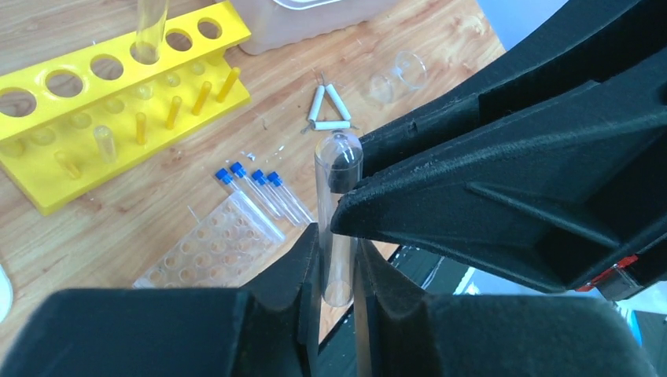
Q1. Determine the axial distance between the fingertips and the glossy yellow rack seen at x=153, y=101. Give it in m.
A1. Roughly 0.211 m ahead of the tips.

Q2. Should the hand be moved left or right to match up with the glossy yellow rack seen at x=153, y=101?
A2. Looks like left.

